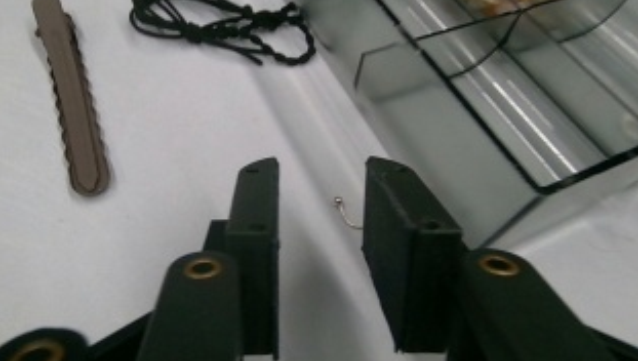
<question>How far does the camera sit from the tiny hooked earring near (347, 216)?</question>
<answer>The tiny hooked earring near (347, 216) sits about 13.2 cm away.</answer>
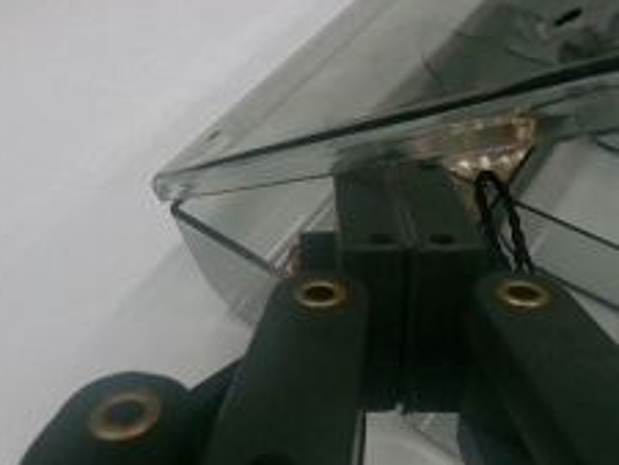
<question>How far does the camera sit from the spot at pixel (17, 342)?</question>
<answer>The spot at pixel (17, 342) sits about 18.5 cm away.</answer>
